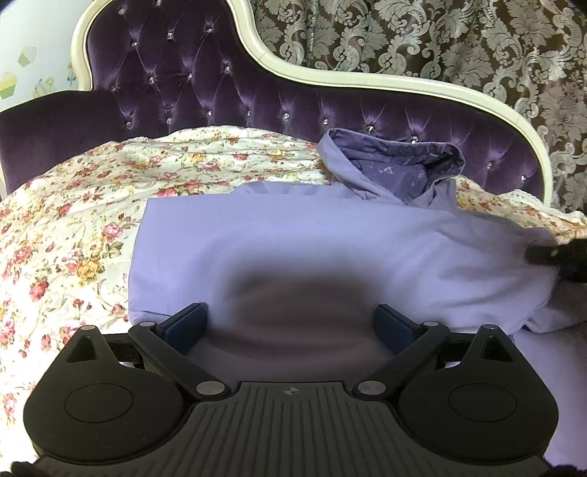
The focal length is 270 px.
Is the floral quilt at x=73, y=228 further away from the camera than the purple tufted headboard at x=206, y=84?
No.
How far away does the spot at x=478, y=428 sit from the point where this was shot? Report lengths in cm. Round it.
4 centimetres.
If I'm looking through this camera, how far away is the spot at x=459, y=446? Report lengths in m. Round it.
0.04 metres.
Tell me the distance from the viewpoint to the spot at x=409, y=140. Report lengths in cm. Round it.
51 centimetres.
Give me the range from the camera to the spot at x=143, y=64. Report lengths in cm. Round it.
50 centimetres.
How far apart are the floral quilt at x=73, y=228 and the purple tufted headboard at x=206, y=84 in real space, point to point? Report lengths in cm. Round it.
51 centimetres.
